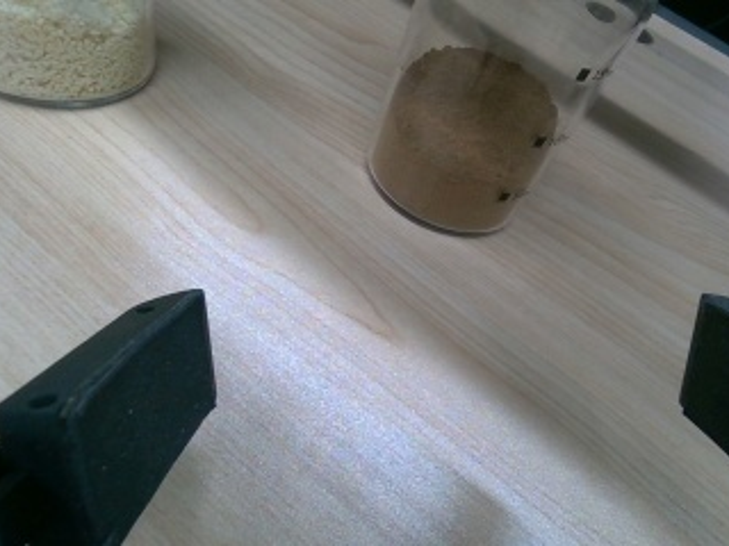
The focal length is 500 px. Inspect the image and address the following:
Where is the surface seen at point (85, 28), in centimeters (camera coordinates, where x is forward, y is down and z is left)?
(14.0, -6.7, 7.6)

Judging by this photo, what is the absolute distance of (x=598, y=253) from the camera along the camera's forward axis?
0.588 ft

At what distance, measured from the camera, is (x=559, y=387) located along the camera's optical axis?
5.34 inches

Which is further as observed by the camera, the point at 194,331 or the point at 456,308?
the point at 456,308

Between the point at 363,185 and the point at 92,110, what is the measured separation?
0.282 ft

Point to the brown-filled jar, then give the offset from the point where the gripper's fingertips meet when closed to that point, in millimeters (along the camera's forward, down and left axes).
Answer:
[468, 130], offset (25, -48, -12)

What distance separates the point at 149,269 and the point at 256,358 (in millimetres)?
36

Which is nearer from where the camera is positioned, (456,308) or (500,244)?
(456,308)

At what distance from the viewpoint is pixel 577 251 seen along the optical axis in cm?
17.7

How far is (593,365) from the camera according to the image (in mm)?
144

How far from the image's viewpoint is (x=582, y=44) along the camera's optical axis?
0.114 m

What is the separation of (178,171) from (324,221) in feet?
0.148

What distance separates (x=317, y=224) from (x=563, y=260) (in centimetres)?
8.8

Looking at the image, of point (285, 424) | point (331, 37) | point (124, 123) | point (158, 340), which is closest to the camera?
point (158, 340)

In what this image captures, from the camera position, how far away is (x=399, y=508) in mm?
105

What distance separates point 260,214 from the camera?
14.8 centimetres

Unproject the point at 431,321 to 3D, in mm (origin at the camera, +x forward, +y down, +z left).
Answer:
(139, 14, -19)

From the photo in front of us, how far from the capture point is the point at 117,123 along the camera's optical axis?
156 mm
